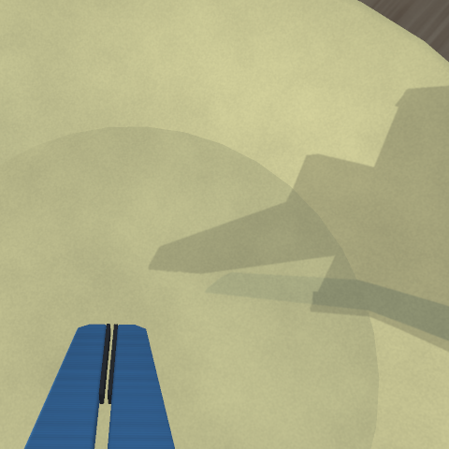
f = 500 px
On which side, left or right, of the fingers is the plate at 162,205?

right

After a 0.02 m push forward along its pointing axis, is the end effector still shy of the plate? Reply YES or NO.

YES

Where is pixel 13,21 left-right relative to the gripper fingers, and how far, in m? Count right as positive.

-0.035

